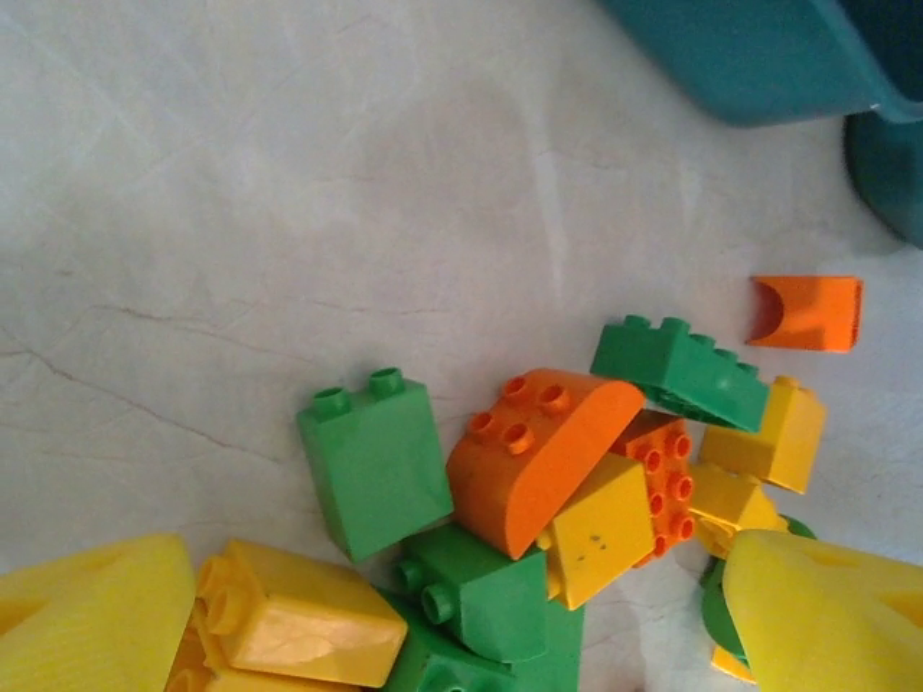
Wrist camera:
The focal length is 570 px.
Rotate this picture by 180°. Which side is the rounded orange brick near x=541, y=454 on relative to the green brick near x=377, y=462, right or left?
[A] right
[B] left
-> [B]
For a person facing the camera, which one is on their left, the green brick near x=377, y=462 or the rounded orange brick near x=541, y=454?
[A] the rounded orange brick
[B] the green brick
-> [A]
